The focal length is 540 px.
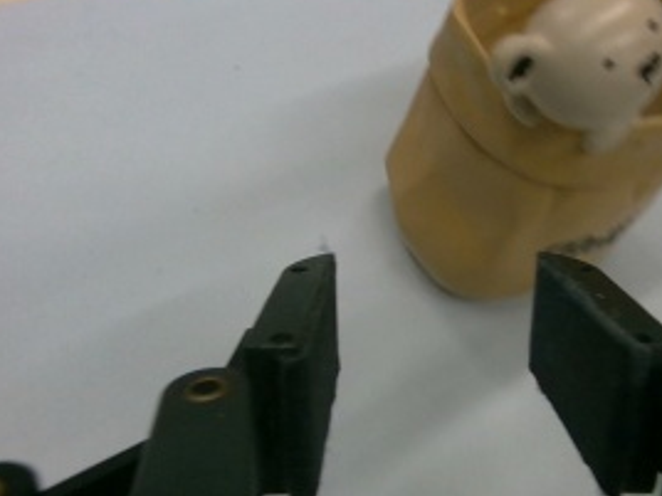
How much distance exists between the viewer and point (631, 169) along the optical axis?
0.387ft

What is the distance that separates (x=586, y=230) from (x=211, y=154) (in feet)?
0.437

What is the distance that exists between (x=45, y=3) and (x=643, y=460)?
275 millimetres

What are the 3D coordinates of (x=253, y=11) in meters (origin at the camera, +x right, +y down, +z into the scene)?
(-0.034, -0.107, 0.249)

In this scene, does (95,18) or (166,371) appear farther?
(95,18)

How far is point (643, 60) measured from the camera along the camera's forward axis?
0.088 metres

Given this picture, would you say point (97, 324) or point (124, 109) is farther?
point (124, 109)

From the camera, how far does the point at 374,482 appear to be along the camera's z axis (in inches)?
5.66

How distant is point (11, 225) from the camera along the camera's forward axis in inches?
7.29

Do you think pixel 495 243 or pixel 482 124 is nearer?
pixel 482 124

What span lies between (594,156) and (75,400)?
0.486 feet

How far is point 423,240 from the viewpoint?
16.1cm

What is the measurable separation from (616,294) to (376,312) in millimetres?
97

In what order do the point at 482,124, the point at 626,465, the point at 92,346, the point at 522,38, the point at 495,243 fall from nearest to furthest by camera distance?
1. the point at 626,465
2. the point at 522,38
3. the point at 482,124
4. the point at 495,243
5. the point at 92,346

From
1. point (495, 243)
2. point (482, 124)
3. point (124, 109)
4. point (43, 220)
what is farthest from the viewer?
point (124, 109)

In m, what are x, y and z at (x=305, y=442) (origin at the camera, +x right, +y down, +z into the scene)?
(-0.003, 0.027, 0.074)

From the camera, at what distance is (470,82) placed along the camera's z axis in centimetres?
12.1

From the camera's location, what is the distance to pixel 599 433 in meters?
0.073

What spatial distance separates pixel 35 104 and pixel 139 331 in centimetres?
10.6

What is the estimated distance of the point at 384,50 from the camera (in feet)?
0.779

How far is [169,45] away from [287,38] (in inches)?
1.94

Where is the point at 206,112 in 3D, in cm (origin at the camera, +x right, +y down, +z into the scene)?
(-4.7, -5.2, 21.4)

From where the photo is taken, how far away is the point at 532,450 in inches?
5.82
